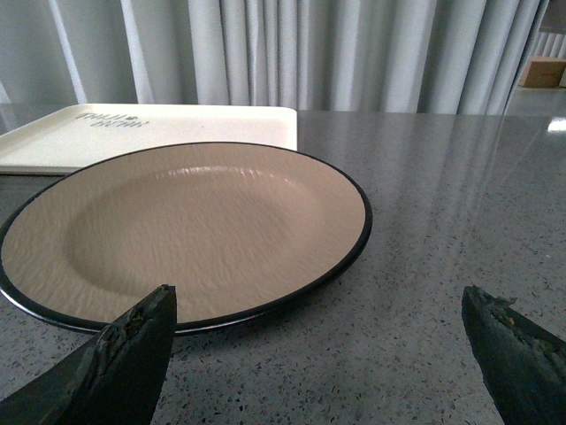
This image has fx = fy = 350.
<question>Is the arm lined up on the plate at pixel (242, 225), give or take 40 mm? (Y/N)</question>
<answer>N</answer>
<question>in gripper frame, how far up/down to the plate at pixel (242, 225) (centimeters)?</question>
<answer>down: 6.7 cm</answer>
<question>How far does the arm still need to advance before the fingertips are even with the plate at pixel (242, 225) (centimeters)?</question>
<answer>around 14.7 cm</answer>
